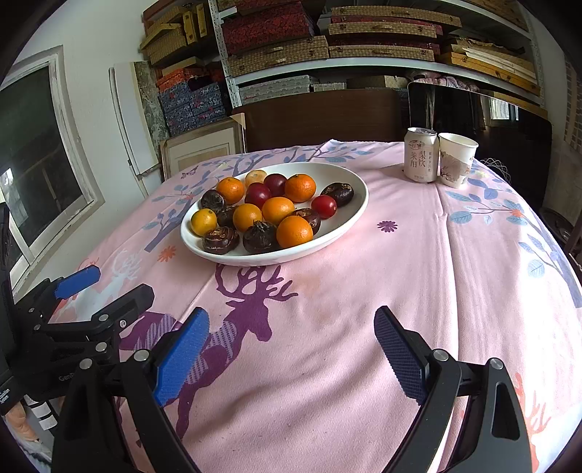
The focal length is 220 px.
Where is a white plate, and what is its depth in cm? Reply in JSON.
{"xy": [324, 174], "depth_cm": 35.2}
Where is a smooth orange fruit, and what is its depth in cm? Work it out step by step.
Position in the image: (294, 232)
Endpoints: (276, 236), (309, 225)
Apparent size = √((309 - 276)² + (236 - 225)²) = 35 px
Physical size ≈ 3.5 cm
Distance = focal length × physical size / apparent size = 220 × 3.5 / 35 = 22.0 cm
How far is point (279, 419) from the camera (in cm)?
12.1
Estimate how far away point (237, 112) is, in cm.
106.9
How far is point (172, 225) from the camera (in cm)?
36.2
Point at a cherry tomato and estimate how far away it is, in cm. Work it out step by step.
Position in the image: (324, 204)
Endpoints: (316, 197), (333, 215)
Apparent size = √((333 - 316)² + (215 - 197)²) = 25 px
Physical size ≈ 3.0 cm
Distance = focal length × physical size / apparent size = 220 × 3.0 / 25 = 26.4 cm
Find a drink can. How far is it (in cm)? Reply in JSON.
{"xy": [421, 143], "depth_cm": 29.0}
